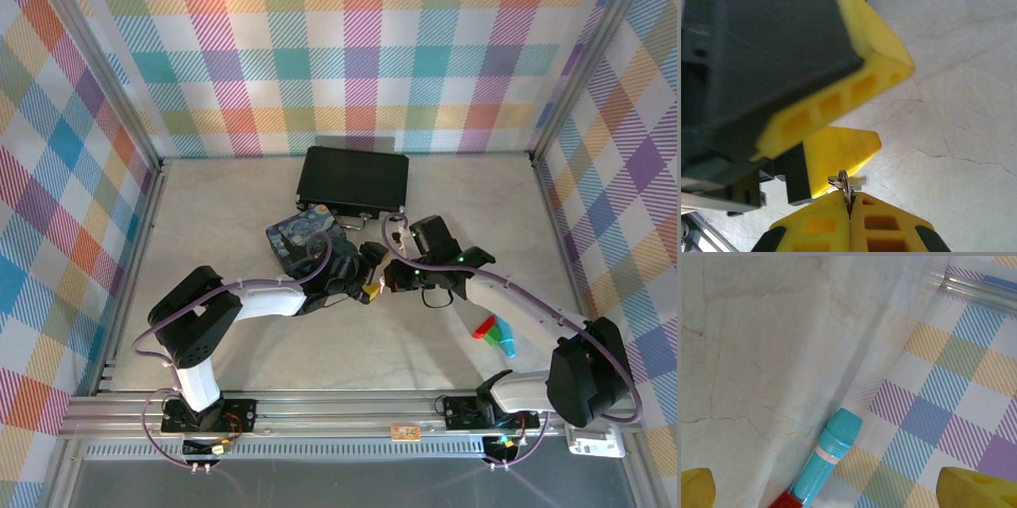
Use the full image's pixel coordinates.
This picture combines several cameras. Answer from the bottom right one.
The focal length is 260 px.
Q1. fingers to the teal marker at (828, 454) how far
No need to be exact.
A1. 26 cm.

